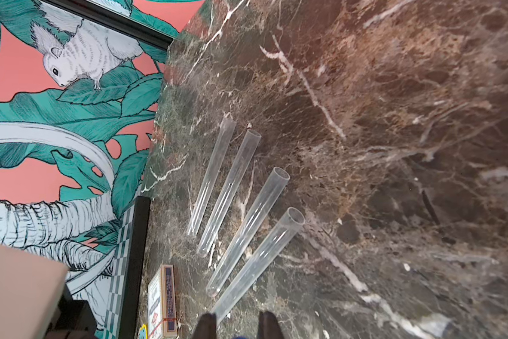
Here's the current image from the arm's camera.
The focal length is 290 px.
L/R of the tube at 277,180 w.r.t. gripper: Right.
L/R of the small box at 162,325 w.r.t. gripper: Left.
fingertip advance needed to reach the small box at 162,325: 17.1 cm.
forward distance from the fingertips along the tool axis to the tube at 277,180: 13.7 cm.
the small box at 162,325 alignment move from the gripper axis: 9.1 cm to the left, 24.8 cm down.
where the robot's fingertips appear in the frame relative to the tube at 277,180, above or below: Below.
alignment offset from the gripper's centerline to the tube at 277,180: 3.3 cm to the right, 3.2 cm down.
